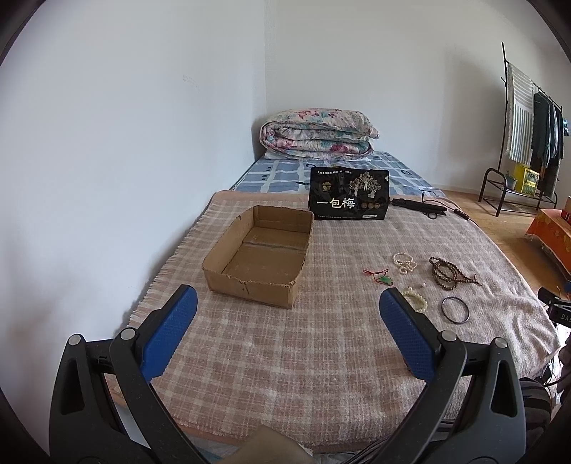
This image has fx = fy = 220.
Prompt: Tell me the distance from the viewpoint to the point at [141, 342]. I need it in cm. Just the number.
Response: 6.2

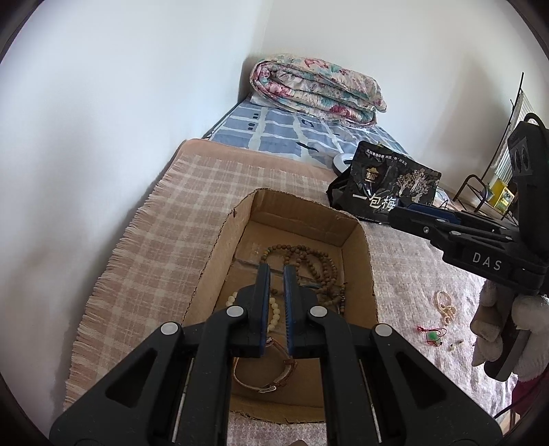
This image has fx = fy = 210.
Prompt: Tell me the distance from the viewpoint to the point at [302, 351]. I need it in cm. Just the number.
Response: 6.4

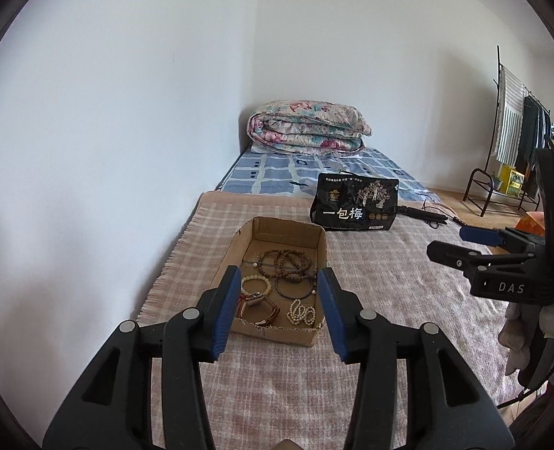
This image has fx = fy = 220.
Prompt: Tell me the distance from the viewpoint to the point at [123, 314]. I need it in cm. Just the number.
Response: 29.3

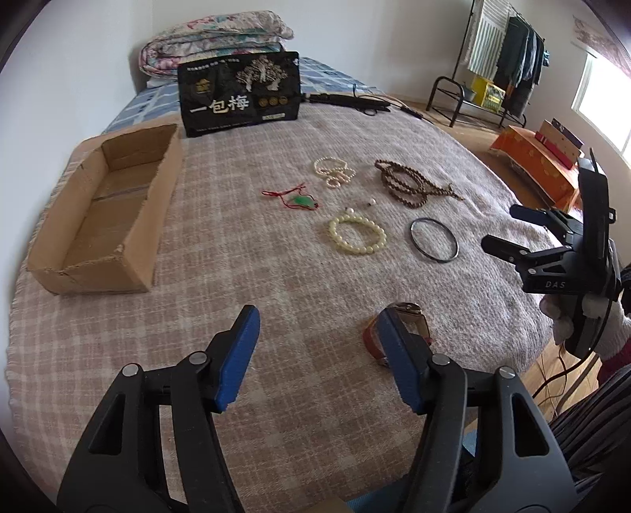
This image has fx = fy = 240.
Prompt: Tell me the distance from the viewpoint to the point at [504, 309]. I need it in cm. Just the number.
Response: 22.3

